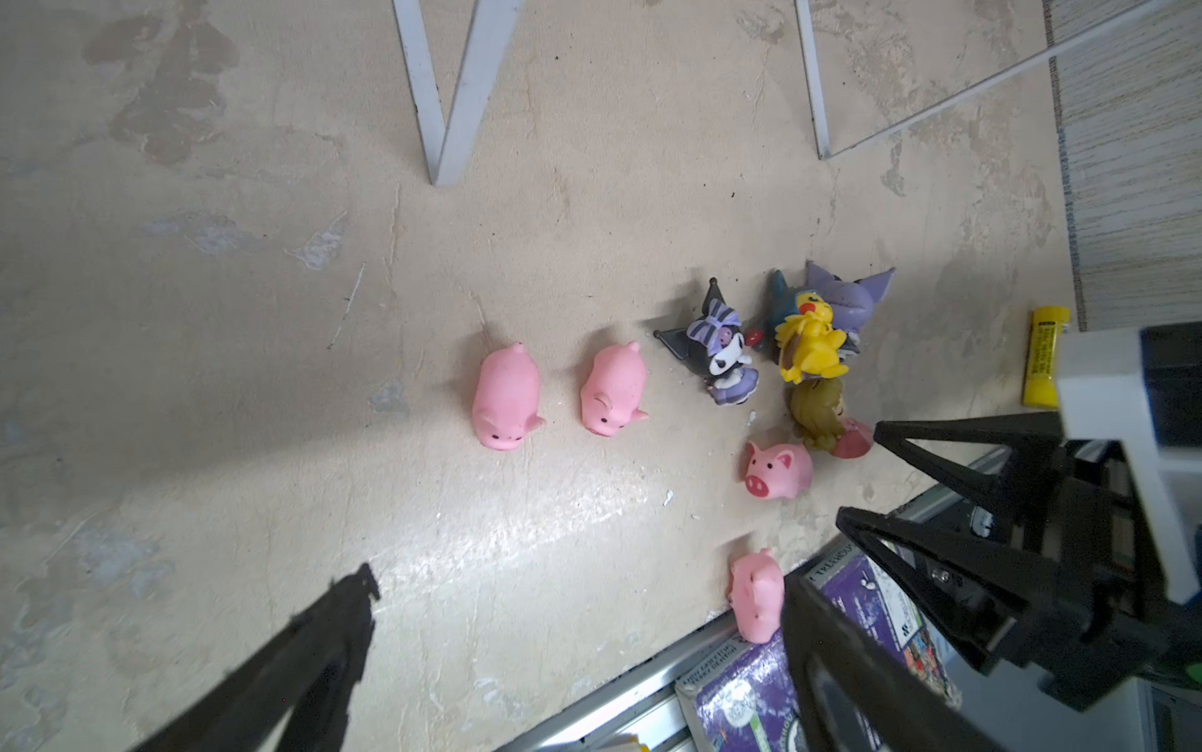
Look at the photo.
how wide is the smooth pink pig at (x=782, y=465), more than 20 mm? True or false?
true
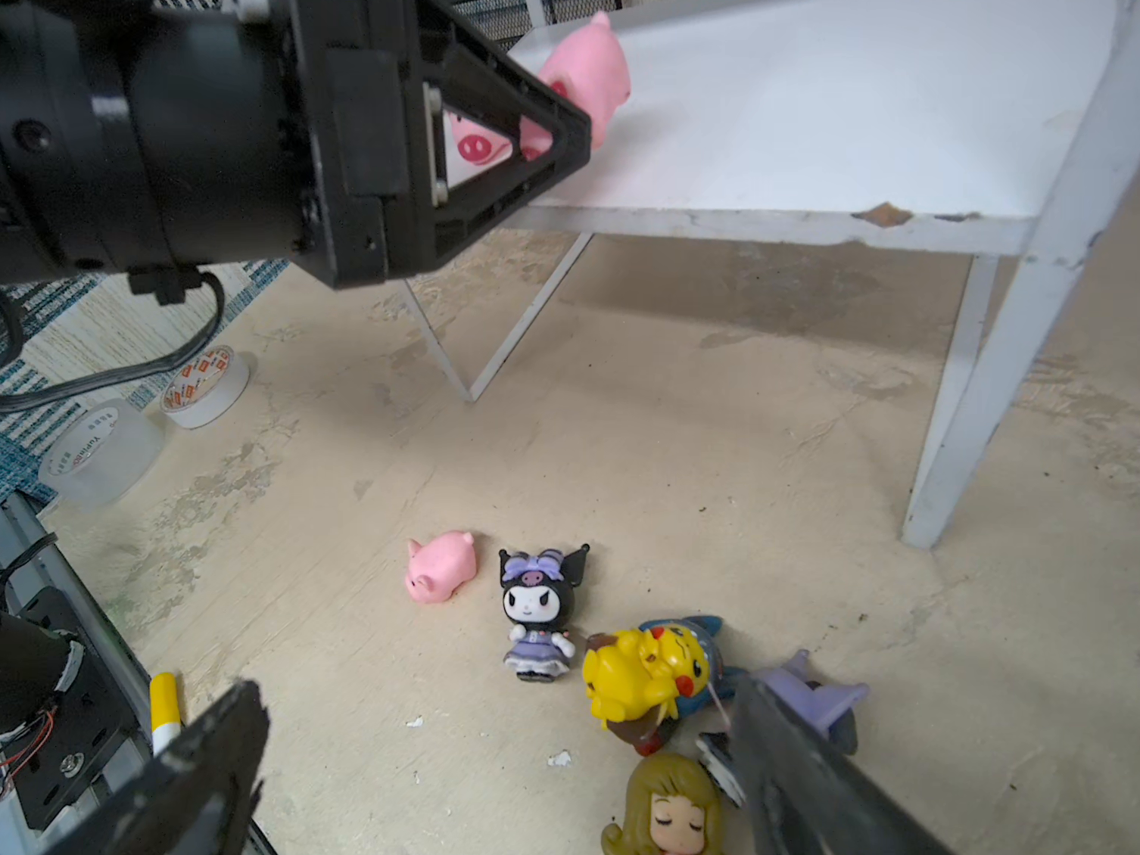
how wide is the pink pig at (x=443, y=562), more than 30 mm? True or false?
true
